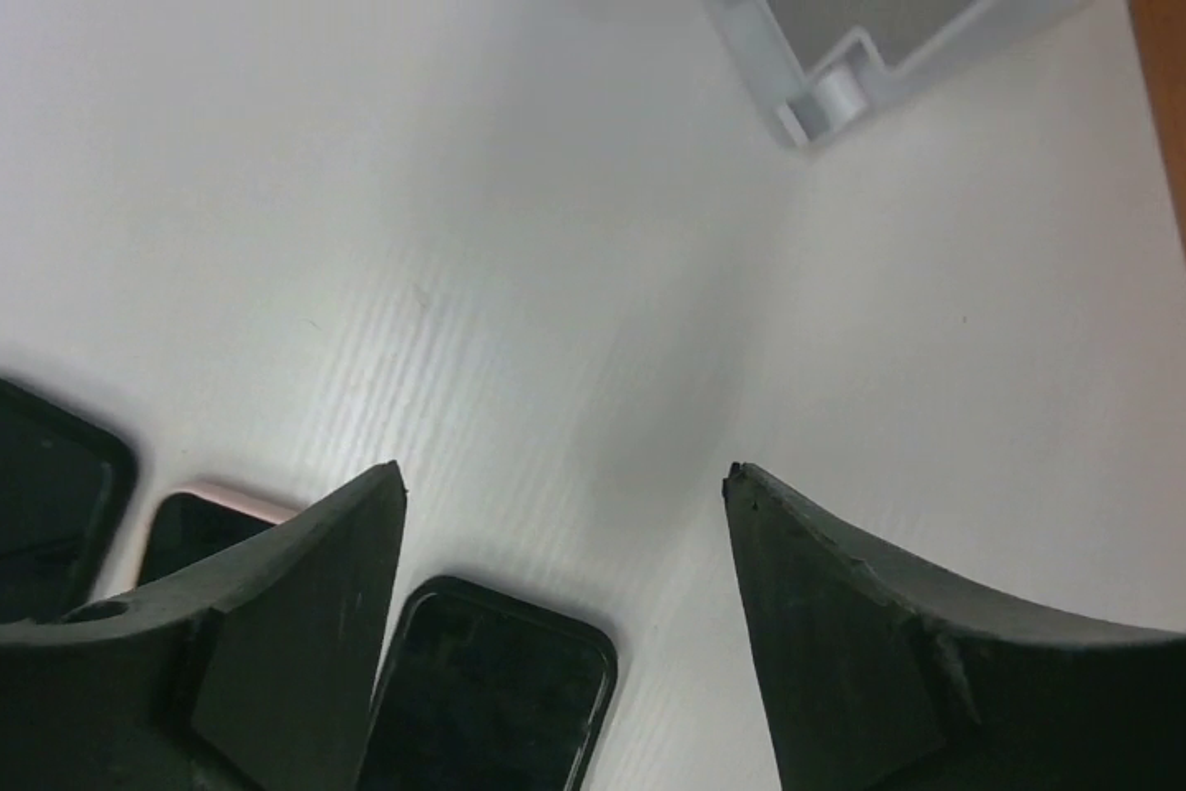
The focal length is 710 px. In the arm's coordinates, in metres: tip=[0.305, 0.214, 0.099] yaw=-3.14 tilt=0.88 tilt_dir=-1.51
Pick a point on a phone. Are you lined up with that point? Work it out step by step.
Phone: at (499, 674)
Where the gripper would land, going straight down: (584, 445)
Gap right in the image ≈ -0.028 m
Gap up in the image ≈ -0.076 m
Image right, in the arm's axes = (cos(yaw), sin(yaw)) = (cos(-3.14), sin(-3.14)) = (-1.000, -0.002)
Image up, in the arm's axes = (-sin(yaw), cos(yaw)) = (0.002, -1.000)
Move = gap right × image right + gap up × image up = -0.028 × (-1.000, -0.002) + (-0.076) × (0.002, -1.000) = (0.028, 0.076) m
Goal = tip + move = (0.305, 0.214) + (0.028, 0.076) = (0.333, 0.290) m
Length of the move = √(0.028² + 0.076²) = 0.081 m
Lined up (within 0.02 m)? 0.081 ≥ 0.02, so no
